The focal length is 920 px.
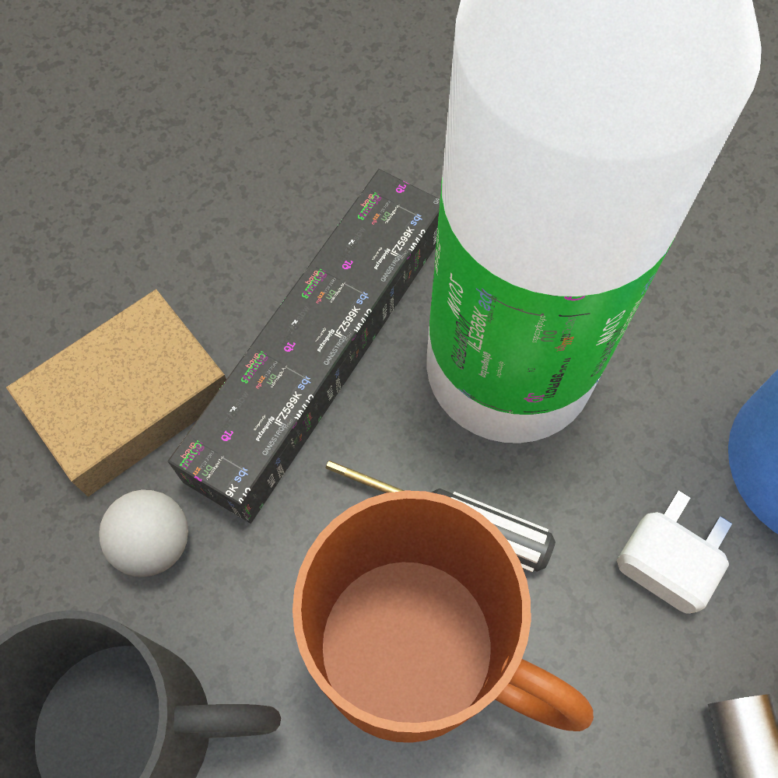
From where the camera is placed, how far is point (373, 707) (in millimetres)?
412

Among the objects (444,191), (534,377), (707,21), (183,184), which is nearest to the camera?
(707,21)

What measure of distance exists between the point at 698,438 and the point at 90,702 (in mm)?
317

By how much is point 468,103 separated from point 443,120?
0.932 ft

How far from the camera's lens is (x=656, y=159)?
25.1 centimetres

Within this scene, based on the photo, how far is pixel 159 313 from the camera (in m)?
0.462

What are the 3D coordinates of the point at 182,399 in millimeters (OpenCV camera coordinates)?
(-100, 5, 444)

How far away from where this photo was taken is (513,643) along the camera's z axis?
1.092 feet

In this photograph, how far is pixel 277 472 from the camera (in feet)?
1.459

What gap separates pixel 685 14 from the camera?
0.227 meters

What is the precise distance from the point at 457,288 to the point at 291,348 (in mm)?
117

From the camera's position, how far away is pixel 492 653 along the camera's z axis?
16.14 inches

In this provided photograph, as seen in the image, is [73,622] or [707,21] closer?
[707,21]

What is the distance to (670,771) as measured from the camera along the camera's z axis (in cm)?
40.5

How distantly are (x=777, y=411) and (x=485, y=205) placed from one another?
189 mm

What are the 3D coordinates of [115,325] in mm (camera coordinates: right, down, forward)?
(-136, -32, 459)

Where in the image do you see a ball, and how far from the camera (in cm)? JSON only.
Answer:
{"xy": [143, 533], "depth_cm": 40.7}

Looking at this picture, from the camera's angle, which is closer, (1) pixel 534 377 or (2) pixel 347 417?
(1) pixel 534 377

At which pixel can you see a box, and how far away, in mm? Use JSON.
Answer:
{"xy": [119, 392], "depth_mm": 445}
